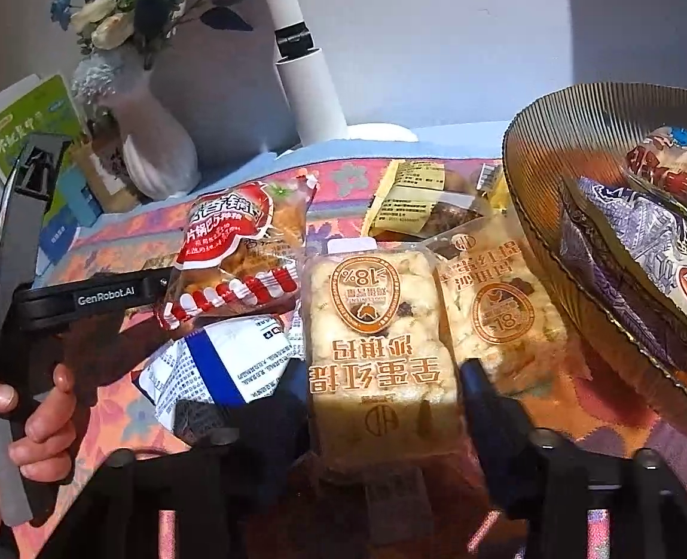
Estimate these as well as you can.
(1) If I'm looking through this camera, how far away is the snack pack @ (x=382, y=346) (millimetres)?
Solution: Depth: 114 mm.
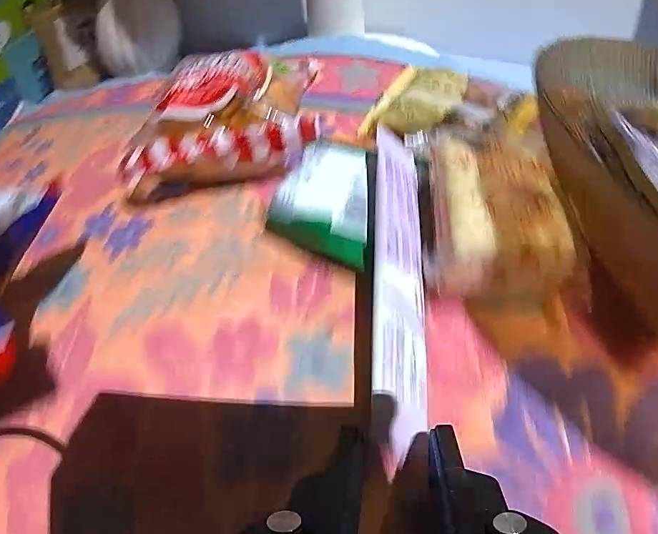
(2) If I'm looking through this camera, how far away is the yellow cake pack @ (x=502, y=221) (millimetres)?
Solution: Depth: 142 mm.
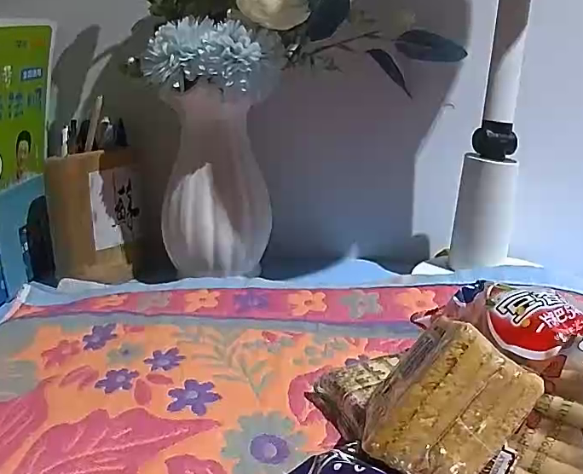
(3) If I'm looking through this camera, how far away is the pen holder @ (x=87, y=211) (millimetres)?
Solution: Depth: 441 mm.
